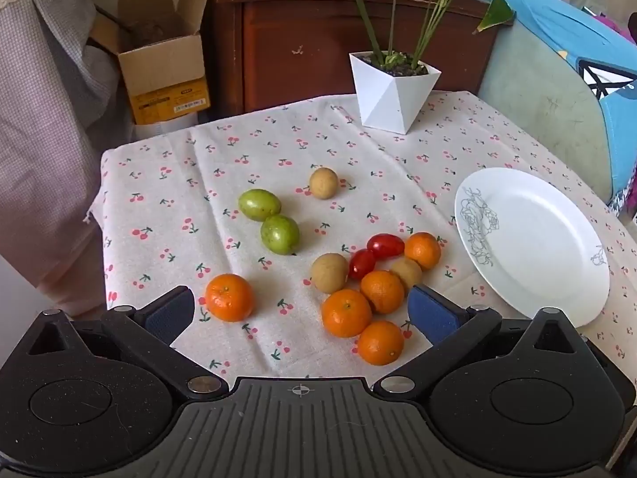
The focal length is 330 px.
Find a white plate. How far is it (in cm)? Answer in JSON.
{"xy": [527, 239], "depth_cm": 27.8}
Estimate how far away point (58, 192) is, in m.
0.372
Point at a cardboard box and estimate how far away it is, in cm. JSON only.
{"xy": [157, 48], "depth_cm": 40.1}
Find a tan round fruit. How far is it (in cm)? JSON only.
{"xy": [324, 180], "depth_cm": 29.2}
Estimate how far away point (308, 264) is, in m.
0.252
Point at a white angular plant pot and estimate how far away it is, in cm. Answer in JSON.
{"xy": [390, 102], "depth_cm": 35.9}
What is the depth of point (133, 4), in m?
0.535
